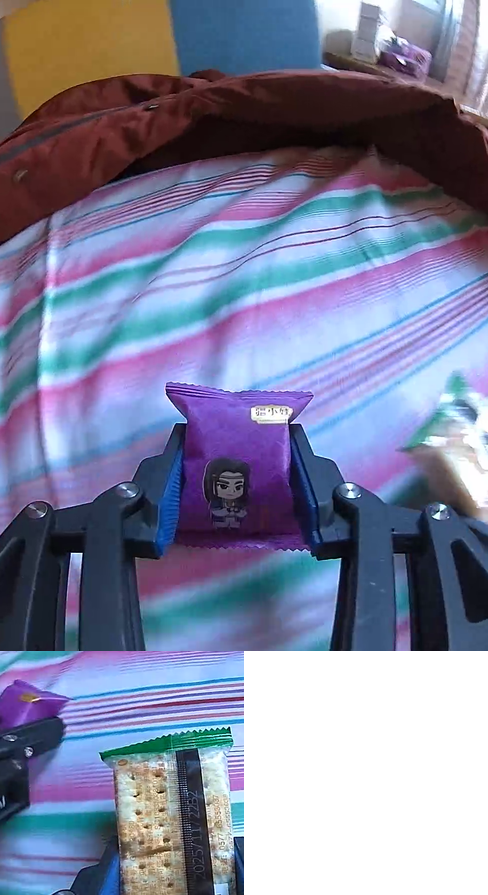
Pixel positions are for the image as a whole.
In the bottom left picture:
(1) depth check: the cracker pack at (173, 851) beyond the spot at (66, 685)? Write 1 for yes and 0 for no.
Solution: 0
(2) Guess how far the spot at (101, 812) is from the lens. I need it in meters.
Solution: 0.151m
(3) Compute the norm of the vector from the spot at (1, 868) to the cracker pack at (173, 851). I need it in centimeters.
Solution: 11.1cm
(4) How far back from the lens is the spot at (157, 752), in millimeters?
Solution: 117mm
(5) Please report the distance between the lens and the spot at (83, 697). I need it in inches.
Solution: 7.2in
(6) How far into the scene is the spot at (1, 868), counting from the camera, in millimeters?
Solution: 156mm
